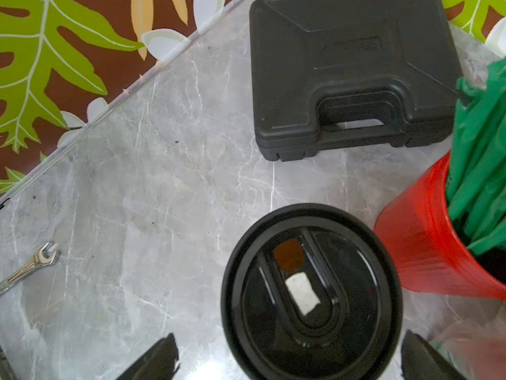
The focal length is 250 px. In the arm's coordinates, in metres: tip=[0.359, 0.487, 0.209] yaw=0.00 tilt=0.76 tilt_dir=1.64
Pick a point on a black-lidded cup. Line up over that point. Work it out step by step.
Black-lidded cup: pixel (311, 296)
Spot straight below the gripper: (286, 345)
Offset right in the picture ~ 0.011 m
Offset up in the picture ~ 0.019 m
Picture right, in the arm's axes = (cos(yaw), sin(yaw)) = (cos(0.00), sin(0.00)) = (1.000, 0.000)
Picture up, in the arm's axes = (-sin(yaw), cos(yaw)) = (0.000, 1.000)
Move = offset right * picture right + offset up * picture up = 0.011 * (1.000, 0.000) + 0.019 * (0.000, 1.000) = (0.011, 0.019) m
Goal = tip + move = (0.359, 0.487) + (0.011, 0.019) = (0.370, 0.506) m
Length of the move = sqrt(0.011**2 + 0.019**2) = 0.022 m
Lined up to begin with (within 0.02 m)? 0.022 >= 0.02, so no
